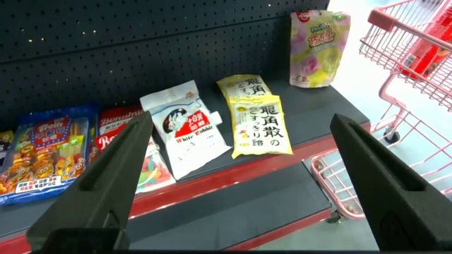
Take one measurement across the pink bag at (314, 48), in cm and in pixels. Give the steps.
Real size: about 15.0 cm
Opposite edges: (290, 48), (343, 49)
Size in the image = sqrt((343 - 290)^2 + (49 - 48)^2) = 53 px
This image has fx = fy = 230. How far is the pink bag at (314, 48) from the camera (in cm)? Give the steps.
Distance from the camera = focal length * real size / size in the image = 230 * 15.0 / 53 = 65.1 cm
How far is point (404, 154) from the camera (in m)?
1.226
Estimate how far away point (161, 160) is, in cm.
47.9
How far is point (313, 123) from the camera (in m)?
0.588
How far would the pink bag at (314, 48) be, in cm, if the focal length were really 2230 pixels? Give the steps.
Distance from the camera = focal length * real size / size in the image = 2230 * 15.0 / 53 = 631.1 cm
